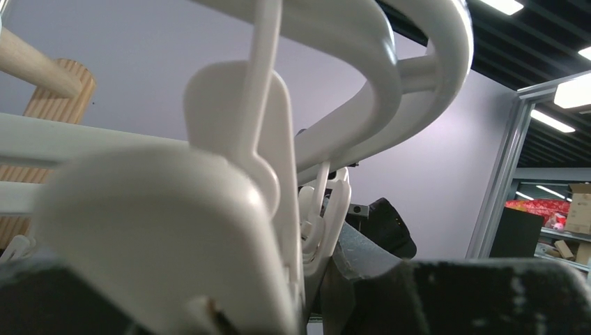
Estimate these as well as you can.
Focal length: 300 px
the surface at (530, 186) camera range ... 383 centimeters.
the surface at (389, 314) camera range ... 4 centimeters.
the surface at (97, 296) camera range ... 3 centimeters.
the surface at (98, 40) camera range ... 54 centimeters.
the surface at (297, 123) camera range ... 61 centimeters.
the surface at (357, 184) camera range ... 63 centimeters.
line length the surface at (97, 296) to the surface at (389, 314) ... 4 centimeters.
